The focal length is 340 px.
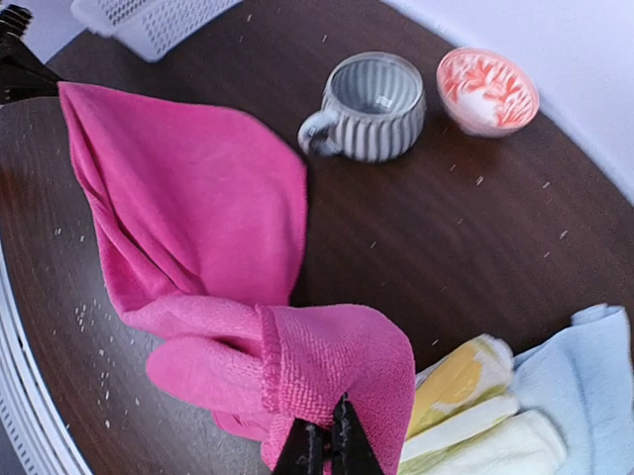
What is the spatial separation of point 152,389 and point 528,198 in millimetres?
436

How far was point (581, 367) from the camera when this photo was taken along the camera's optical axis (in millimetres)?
223

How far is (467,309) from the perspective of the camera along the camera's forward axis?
28.4 cm

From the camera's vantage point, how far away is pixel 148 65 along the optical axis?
425mm

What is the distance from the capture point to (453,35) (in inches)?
15.69

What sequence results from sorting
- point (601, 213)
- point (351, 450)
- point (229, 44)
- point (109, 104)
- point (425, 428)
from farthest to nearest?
point (229, 44), point (601, 213), point (109, 104), point (425, 428), point (351, 450)

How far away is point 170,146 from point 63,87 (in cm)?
13.3

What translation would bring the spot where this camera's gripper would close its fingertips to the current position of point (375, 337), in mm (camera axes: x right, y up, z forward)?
(16, 21, 15)

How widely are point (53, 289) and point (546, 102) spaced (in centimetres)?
67.8

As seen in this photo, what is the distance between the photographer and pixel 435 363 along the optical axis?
0.27 metres

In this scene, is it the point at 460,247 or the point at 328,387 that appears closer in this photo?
the point at 328,387

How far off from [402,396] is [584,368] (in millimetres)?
246

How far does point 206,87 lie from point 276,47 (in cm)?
11.1

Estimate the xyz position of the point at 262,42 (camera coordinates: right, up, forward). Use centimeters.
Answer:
(-8.4, 27.3, 41.5)

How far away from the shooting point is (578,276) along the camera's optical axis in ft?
0.92

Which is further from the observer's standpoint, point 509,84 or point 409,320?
point 509,84

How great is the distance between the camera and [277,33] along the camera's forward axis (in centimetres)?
41.9

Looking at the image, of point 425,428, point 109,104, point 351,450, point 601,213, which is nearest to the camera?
point 351,450

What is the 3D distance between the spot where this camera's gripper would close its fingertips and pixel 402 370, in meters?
0.03

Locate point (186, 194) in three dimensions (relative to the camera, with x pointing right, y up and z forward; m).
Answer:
(-0.133, 0.040, 0.312)

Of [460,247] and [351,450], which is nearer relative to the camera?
[351,450]

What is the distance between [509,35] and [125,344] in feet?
1.92

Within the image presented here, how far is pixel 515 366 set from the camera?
24.5cm

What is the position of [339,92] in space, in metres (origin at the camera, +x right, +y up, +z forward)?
(0.016, 0.134, 0.295)

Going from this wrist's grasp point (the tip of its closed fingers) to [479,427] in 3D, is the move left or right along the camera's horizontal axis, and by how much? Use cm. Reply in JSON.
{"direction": "right", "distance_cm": 11.6}

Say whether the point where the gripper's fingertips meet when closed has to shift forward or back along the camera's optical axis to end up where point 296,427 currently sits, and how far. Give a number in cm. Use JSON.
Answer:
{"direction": "back", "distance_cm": 1.7}

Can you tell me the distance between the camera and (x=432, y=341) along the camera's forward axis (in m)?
0.28
